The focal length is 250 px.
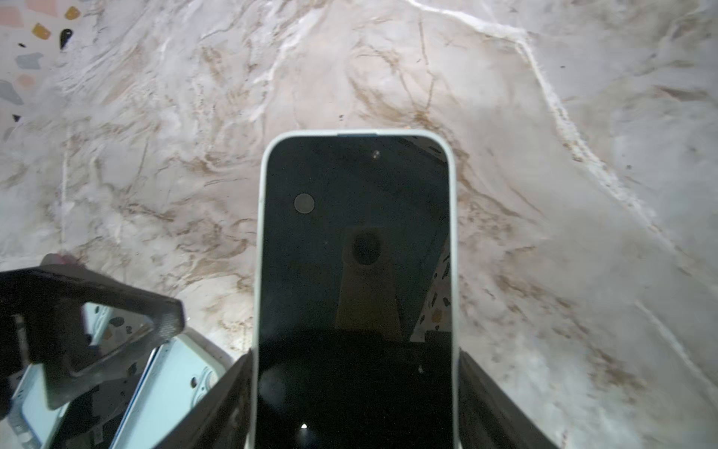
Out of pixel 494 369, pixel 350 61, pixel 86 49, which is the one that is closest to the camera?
pixel 494 369

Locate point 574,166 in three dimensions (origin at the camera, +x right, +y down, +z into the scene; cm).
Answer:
(15.2, -3.6, 17.3)

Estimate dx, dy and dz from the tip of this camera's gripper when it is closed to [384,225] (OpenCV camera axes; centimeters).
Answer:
(1.2, -4.9, 0.0)

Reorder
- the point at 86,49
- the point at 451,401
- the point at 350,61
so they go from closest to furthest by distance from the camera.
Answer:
the point at 451,401 < the point at 350,61 < the point at 86,49

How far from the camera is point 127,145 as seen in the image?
0.32 metres

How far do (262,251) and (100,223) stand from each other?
338 mm

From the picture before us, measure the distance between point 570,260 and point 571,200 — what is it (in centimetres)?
3.9

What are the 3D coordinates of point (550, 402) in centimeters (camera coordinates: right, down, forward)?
(11.4, 9.8, 14.6)

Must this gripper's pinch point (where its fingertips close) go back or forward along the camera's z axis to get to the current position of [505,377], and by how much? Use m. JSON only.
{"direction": "forward", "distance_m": 0.061}

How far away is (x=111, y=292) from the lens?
0.12 m

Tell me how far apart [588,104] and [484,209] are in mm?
102

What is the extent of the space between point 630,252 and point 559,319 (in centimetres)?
5.7

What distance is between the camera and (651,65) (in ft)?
0.57

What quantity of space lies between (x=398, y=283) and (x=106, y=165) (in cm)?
41.7

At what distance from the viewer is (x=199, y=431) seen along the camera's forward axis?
0.198 feet

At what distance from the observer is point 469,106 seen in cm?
20.4

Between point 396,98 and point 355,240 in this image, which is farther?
point 396,98

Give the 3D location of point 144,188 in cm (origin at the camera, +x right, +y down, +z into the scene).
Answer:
(-24.3, -3.6, 29.2)

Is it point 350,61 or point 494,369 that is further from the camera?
point 350,61

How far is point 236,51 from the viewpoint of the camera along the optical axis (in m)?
0.30

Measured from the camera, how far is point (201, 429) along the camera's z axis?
0.201 feet

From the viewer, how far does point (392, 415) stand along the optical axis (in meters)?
0.08

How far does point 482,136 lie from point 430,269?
15.0 cm

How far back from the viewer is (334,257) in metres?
0.10

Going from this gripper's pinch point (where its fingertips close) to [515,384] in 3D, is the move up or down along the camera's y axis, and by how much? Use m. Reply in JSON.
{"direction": "down", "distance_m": 0.042}

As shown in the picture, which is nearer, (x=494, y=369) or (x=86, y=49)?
(x=494, y=369)

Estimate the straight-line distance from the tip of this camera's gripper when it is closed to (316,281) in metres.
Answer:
0.03
